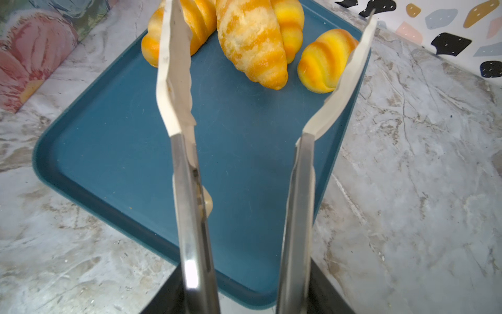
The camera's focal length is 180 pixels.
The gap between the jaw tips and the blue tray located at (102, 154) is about seven inches.
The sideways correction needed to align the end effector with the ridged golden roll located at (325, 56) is four inches to the right.
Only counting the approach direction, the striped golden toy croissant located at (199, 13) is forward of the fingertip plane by eight inches.
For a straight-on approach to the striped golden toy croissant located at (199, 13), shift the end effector two inches to the left and five inches up.
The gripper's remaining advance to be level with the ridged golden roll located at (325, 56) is seven inches.
